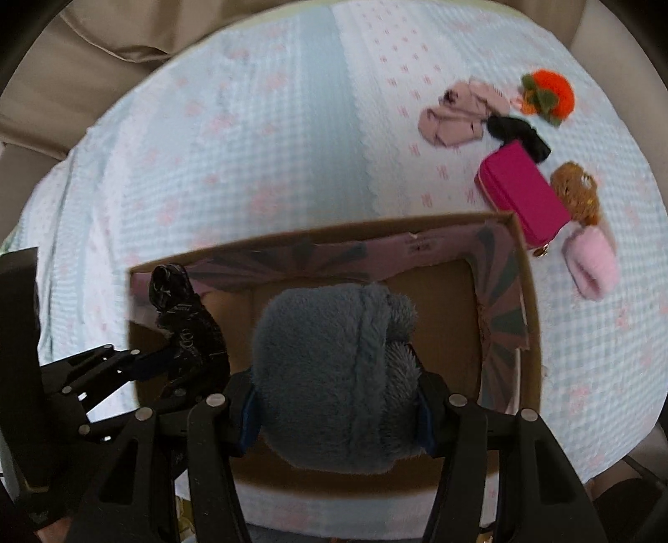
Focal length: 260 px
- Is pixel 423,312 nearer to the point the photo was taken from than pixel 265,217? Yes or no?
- Yes
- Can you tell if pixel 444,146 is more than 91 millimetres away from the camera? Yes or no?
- Yes
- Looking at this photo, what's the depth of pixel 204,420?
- 64 millimetres
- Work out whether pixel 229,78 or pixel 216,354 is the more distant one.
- Pixel 229,78
